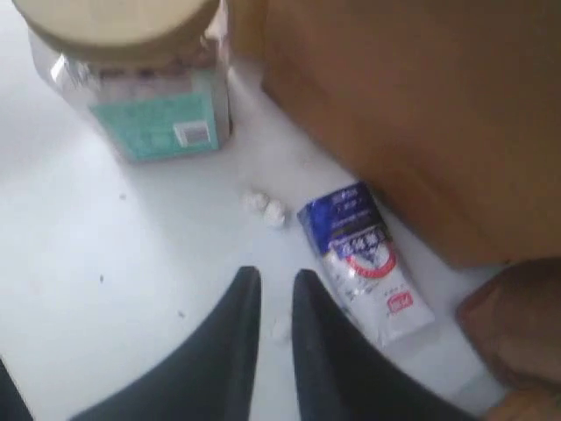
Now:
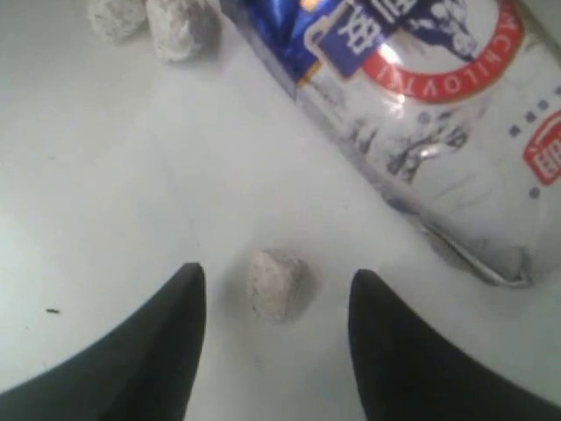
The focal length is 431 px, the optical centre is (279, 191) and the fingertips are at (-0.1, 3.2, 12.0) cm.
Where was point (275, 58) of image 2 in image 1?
[316, 244]
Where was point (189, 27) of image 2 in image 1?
[284, 218]
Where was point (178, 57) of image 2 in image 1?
[275, 226]
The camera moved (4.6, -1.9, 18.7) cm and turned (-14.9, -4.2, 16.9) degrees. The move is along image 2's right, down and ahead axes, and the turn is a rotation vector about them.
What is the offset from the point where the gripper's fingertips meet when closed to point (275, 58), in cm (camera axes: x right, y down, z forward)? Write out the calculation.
In image 1: (316, 244)
Lens distortion: small
Corrected for the turn = (316, 244) rotated by (14.9, 4.2, -16.9) degrees = (346, 115)
Disparity in x = 346 - 275 = 71 px
Pixels from centre = 346 - 279 = 67 px
Depth = (focal length * move right - pixels from centre * move ahead) / disparity = (431 * 4.6 - 67 * 18.7) / 71 = (1982.6 - 1252.9) / 71 = 729.7 / 71 = 10.3 cm
Right of the camera = (x - centre x) * depth / focal length = (275 - 279) * 10.3 / 431 = -0.1 cm
Down from the camera = (y - centre y) * depth / focal length = (58 - 191) * 10.3 / 431 = -3.2 cm
From the fingertips = (right, down, depth) - fingertips = (-0.1, -3.2, 10.3) - (-0.1, 3.2, 12.0) = (0.0, -6.4, -1.7) cm
Is that point where the fingertips would close? no
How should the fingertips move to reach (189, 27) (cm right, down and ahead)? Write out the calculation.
In image 1: (284, 218)
Lens distortion: small
Corrected for the turn = (284, 218) rotated by (14.9, 4.2, -16.9) degrees = (307, 99)
Disparity in x = 307 - 189 = 118 px
Pixels from centre = 307 - 279 = 28 px
Depth = (focal length * move right - pixels from centre * move ahead) / disparity = (431 * 4.6 - 28 * 18.7) / 118 = (1982.6 - 523.6) / 118 = 1459 / 118 = 12.4 cm
Right of the camera = (x - centre x) * depth / focal length = (189 - 279) * 12.4 / 431 = -2.6 cm
Down from the camera = (y - centre y) * depth / focal length = (27 - 191) * 12.4 / 431 = -4.7 cm
From the fingertips = (right, down, depth) - fingertips = (-2.6, -4.7, 12.4) - (-0.1, 3.2, 12.0) = (-2.5, -7.9, 0.4) cm
Is that point where the fingertips would close? no
